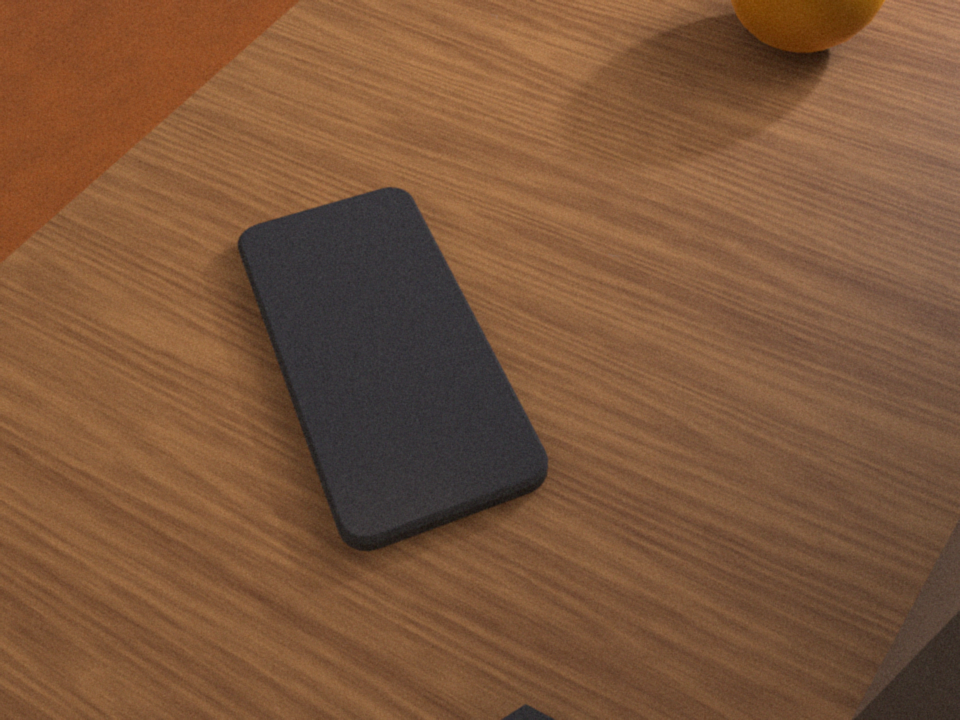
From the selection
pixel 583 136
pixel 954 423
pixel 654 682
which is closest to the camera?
pixel 654 682

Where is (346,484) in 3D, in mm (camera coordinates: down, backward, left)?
(41, -324, 44)

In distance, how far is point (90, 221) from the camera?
1.345ft

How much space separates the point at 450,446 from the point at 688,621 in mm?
95

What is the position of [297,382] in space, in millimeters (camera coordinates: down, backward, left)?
(8, -349, 65)

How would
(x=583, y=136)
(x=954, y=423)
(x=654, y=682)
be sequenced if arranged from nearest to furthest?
(x=654, y=682)
(x=954, y=423)
(x=583, y=136)

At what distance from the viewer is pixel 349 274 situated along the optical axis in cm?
38.0

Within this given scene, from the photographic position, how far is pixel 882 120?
0.442 m

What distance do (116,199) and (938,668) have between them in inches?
13.85

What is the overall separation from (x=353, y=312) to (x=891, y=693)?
21.8 centimetres

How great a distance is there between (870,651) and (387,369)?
18.2 cm

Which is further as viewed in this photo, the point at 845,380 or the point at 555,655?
the point at 845,380

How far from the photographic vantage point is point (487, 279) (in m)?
0.388

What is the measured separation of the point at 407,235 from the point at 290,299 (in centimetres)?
5.4

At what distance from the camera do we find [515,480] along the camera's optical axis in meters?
0.324

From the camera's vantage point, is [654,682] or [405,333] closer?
[654,682]

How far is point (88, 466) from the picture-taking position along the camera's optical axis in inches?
13.35

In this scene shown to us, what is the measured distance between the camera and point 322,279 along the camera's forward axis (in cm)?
37.8

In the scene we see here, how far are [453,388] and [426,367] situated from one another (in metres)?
0.014

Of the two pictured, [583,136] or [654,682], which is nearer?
[654,682]

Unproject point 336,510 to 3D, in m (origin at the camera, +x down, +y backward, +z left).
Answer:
(0.049, -0.319, 0.047)

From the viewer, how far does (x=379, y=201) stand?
0.403 m

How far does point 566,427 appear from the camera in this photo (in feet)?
1.136
